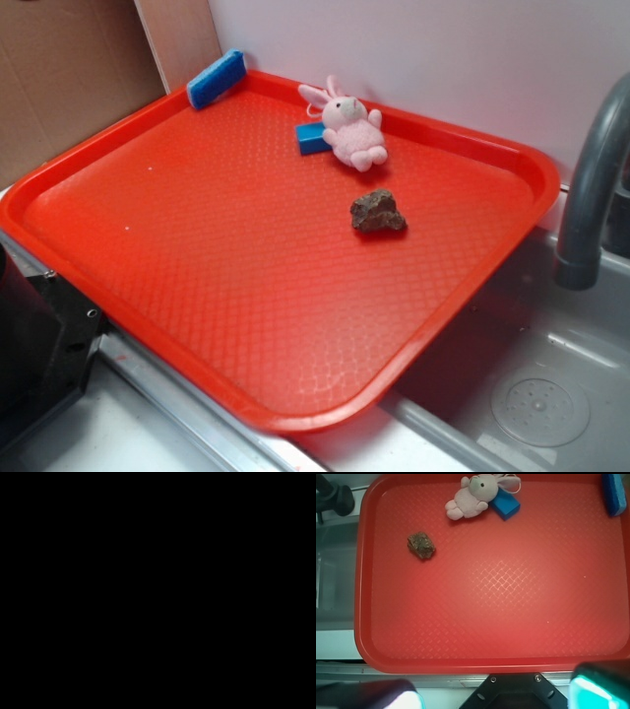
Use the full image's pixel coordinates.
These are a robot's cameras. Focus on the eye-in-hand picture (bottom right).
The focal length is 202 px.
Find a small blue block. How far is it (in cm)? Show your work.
Position in the image: (506, 504)
Opposite edges: (496, 511), (512, 495)
Span in pixels = sqrt((512 - 496)**2 + (511 - 495)**2) = 23 px
Physical span ~ 3.3 cm
Depth = focal length * physical span / span in pixels = 202 * 3.3 / 23 = 29.0 cm
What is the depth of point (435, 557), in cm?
28.6
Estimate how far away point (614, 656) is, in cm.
28.6
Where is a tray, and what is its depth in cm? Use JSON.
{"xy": [497, 631], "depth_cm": 28.4}
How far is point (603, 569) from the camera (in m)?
0.297
